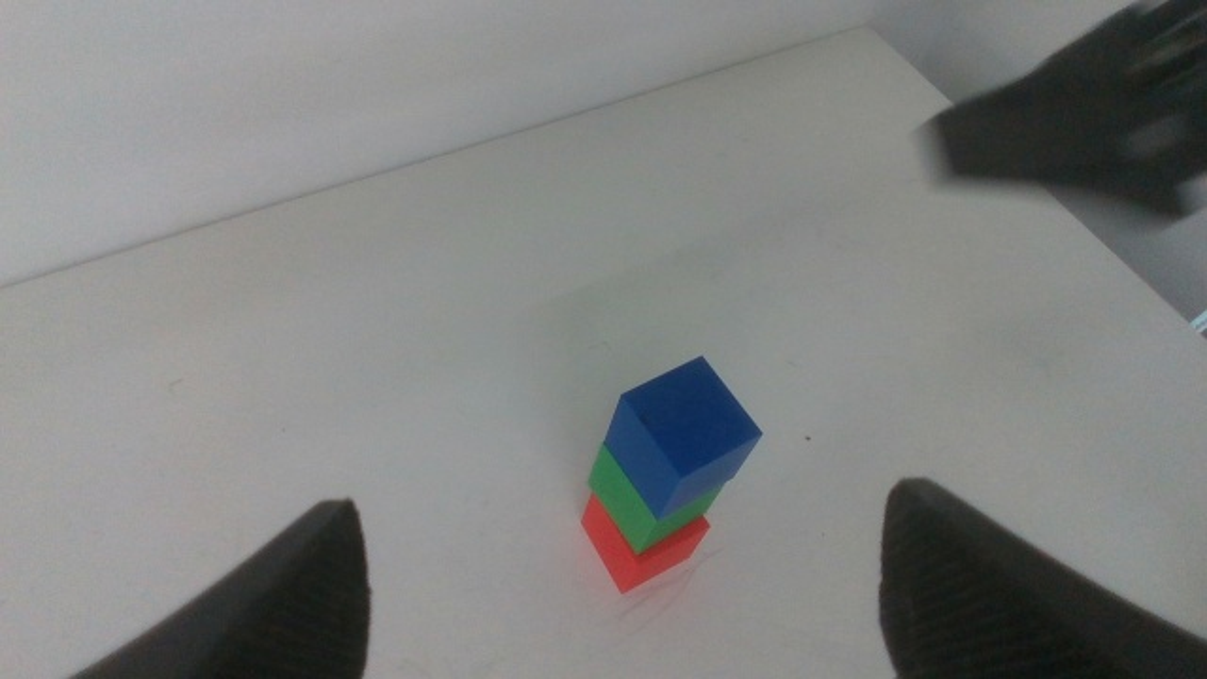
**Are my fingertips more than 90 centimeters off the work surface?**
No.

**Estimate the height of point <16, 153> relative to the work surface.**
13.0 centimeters.

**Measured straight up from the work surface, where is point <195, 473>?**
0.0 centimeters.

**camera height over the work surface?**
49.8 centimeters.

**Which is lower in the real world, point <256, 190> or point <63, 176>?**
Point <256, 190>.

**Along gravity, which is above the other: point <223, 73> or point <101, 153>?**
Point <223, 73>.

